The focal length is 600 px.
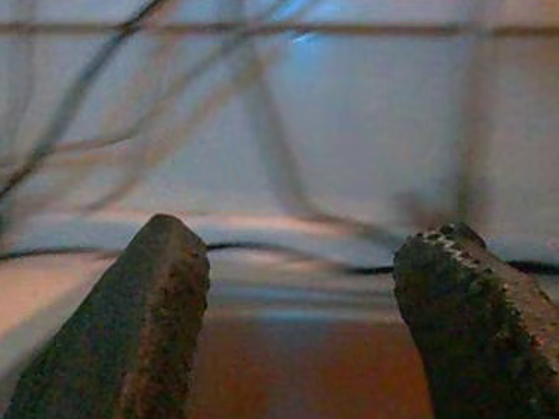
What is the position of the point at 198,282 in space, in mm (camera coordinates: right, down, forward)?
(-13, 11, 93)

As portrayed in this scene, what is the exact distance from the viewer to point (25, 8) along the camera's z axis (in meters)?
0.479

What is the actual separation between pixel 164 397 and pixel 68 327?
1.5 centimetres

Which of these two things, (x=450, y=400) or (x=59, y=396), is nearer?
(x=59, y=396)

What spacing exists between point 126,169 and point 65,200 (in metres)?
0.063

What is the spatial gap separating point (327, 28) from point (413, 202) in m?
0.156

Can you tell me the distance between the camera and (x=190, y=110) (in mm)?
489

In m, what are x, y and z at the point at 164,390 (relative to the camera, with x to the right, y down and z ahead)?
(-0.013, 0.021, 0.069)

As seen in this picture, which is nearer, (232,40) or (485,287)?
(485,287)

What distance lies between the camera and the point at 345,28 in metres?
0.454

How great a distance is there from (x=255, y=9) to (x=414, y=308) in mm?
398

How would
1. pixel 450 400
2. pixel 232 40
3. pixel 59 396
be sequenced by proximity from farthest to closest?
1. pixel 232 40
2. pixel 450 400
3. pixel 59 396

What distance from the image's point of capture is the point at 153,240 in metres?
0.090

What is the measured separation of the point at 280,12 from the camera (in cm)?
45.3

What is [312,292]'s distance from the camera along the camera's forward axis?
45.2 cm

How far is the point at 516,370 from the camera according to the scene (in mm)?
68

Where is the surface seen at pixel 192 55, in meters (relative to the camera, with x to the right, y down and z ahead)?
(-0.070, -0.124, 0.474)

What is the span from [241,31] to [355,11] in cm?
9.0

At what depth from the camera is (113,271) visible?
8.2 centimetres

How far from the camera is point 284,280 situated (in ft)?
1.518

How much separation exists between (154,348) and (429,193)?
0.439 metres

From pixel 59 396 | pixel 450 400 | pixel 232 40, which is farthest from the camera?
pixel 232 40
